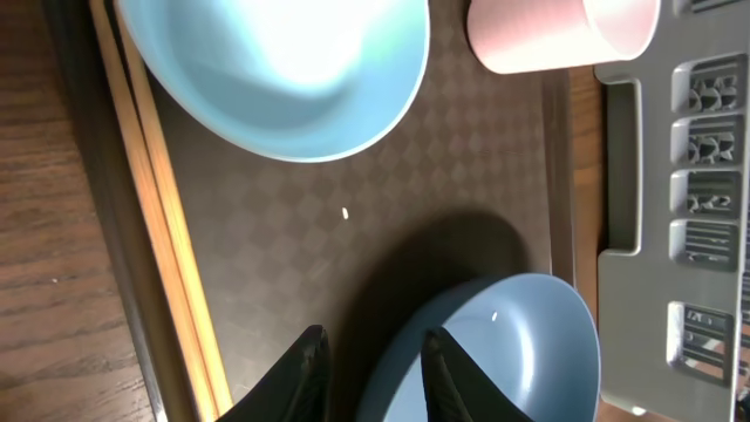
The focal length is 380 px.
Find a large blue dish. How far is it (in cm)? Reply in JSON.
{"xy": [492, 352], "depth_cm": 28.3}
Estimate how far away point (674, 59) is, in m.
0.28
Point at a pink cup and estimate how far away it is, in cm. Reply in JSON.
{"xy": [563, 33], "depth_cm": 19.3}
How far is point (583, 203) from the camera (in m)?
0.34
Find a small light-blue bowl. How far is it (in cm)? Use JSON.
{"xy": [275, 69], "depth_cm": 18.5}
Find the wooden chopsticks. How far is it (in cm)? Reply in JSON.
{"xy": [154, 235], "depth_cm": 16.2}
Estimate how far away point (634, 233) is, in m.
0.33
